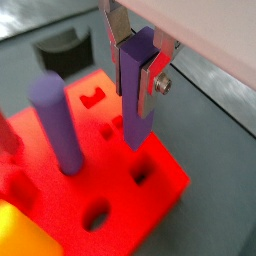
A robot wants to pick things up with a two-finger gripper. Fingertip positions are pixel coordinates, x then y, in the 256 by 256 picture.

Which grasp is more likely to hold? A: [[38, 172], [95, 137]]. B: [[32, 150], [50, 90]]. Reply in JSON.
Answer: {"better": "B", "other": "misses"}

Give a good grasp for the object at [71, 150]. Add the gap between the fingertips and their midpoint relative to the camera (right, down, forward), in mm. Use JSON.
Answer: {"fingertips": [[29, 130], [80, 105]], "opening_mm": 55, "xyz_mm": [-74, -9, 167]}

